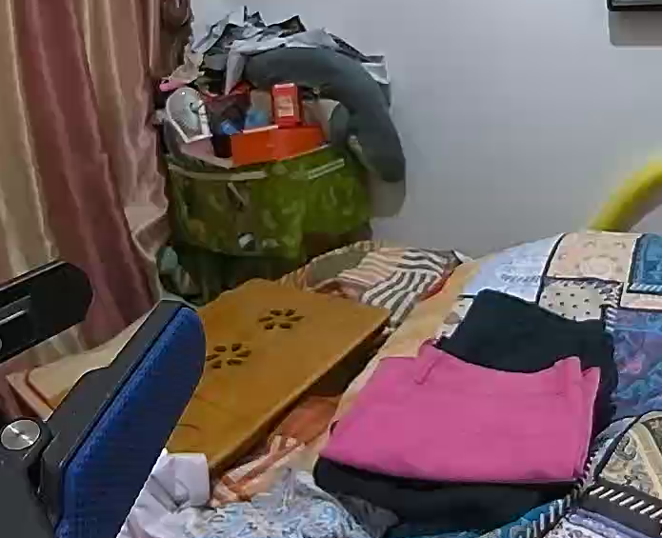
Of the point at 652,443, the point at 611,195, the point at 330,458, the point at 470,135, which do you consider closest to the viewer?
the point at 652,443

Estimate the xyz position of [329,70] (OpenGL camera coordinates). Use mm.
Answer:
(-15, 594, -1715)

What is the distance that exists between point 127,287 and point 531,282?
1.334 m

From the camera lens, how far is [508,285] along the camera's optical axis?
88.3 centimetres

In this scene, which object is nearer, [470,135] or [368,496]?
[368,496]

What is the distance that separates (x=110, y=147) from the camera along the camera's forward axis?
1831mm

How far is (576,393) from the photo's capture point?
0.519 m

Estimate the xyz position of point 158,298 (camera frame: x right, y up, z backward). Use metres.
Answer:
(-0.553, -0.109, -1.837)

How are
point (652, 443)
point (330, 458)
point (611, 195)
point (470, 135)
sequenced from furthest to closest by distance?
point (470, 135) > point (611, 195) > point (330, 458) > point (652, 443)

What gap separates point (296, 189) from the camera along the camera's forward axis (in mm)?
1713

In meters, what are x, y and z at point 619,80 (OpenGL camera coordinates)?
(0.766, 0.490, -1.377)

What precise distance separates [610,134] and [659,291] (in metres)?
0.858

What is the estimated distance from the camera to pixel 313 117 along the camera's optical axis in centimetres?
177.0

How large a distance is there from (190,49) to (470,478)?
1906 mm

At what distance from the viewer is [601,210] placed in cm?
155.2

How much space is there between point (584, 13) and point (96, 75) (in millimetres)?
1513

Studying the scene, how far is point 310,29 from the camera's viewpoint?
194.6 cm

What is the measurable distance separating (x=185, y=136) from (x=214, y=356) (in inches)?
44.82

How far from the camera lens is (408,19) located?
5.585 ft

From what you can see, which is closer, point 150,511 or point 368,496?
point 368,496

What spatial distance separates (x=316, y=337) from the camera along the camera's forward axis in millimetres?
958

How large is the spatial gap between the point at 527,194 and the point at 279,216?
0.736 metres

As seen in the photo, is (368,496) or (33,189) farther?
(33,189)
